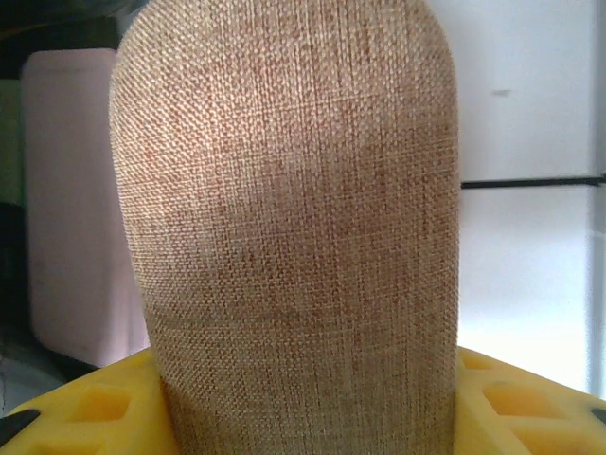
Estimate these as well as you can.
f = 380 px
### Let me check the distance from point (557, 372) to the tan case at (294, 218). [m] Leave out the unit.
0.166

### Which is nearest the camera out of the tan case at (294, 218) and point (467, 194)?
tan case at (294, 218)

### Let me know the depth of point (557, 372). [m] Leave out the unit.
0.162

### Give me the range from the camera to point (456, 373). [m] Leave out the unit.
0.073

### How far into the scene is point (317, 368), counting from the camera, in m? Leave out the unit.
0.061

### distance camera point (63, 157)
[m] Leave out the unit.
0.307

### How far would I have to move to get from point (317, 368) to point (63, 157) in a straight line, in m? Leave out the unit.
0.328

